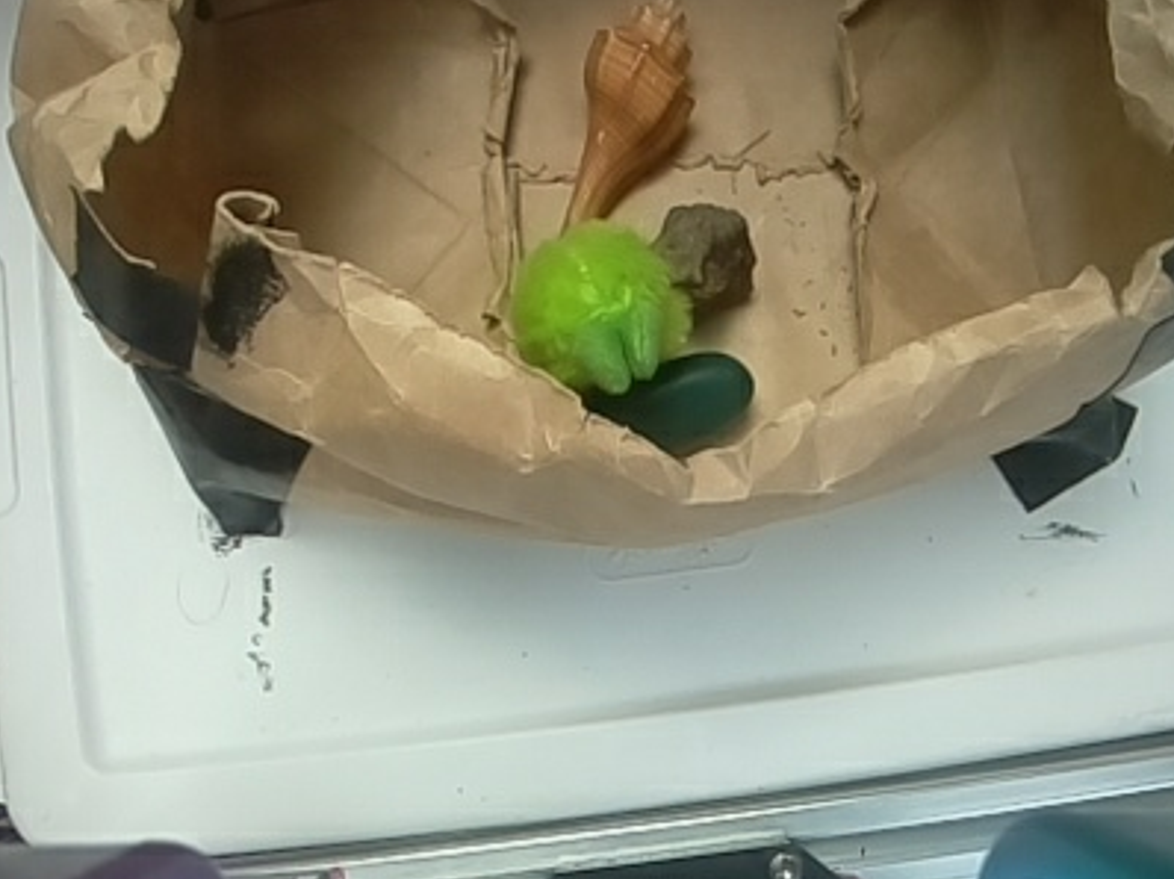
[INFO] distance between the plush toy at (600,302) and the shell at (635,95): 8.2 cm
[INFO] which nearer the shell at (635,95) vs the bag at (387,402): the bag
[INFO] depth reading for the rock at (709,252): 27.0 cm
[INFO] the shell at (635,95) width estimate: 3.0 cm
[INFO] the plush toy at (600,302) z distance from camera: 23.3 cm
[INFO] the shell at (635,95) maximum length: 5.5 cm
